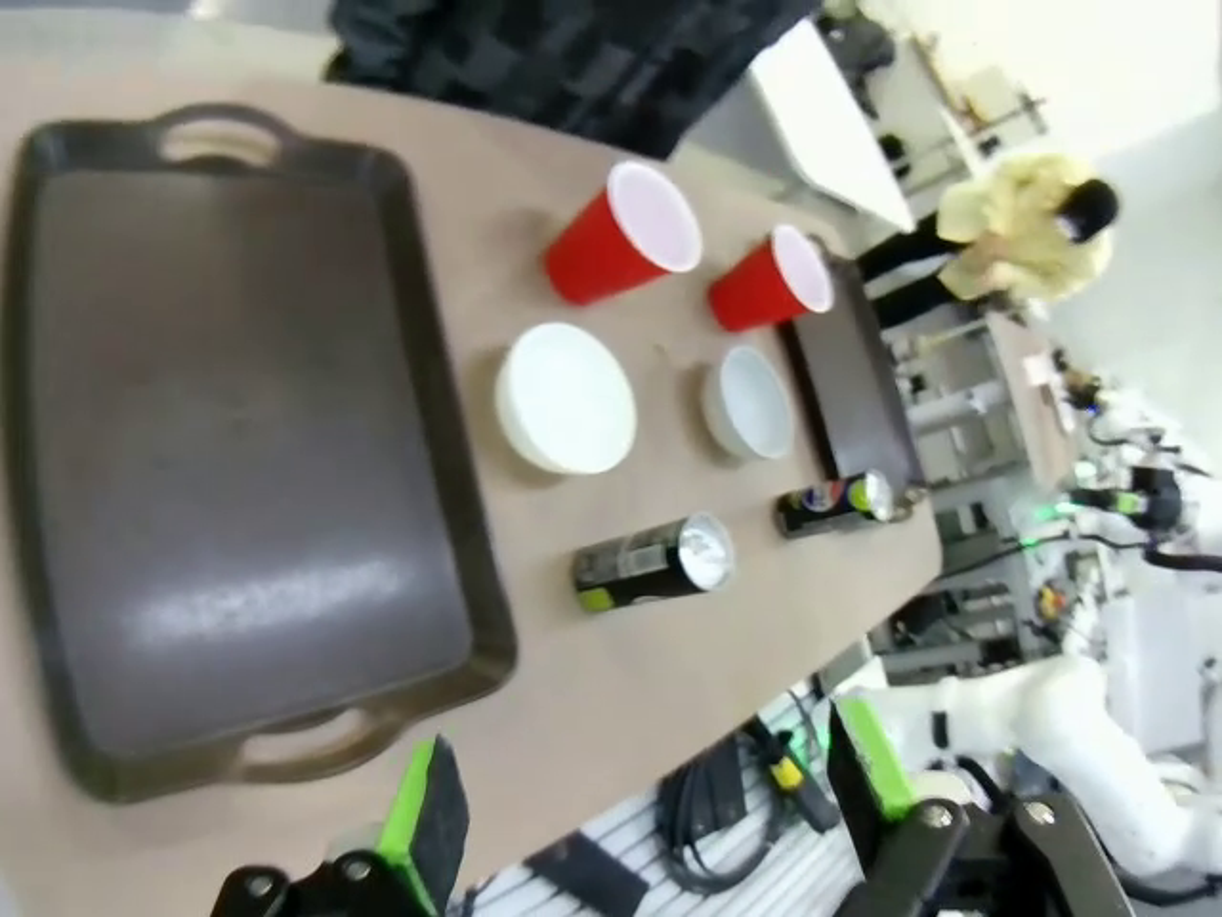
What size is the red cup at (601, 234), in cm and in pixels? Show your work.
True size ≈ 12.0 cm
Opposite edges: (546, 252), (688, 206)
Size in pixels = √((688 - 546)² + (252 - 206)²) = 149 px
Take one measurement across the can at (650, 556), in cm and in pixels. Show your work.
True size ≈ 4.7 cm
Opposite edges: (643, 531), (663, 599)
Size in pixels = √((663 - 643)² + (599 - 531)²) = 71 px
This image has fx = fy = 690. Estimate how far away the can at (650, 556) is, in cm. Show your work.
Depth = focal length · true size / size in pixels = 690 · 4.7 / 71 = 45.7 cm
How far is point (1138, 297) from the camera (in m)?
2.470
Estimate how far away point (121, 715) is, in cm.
28.3
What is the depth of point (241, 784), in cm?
30.3
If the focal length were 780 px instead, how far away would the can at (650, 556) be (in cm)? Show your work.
Depth = focal length · true size / size in pixels = 780 · 4.7 / 71 = 51.6 cm
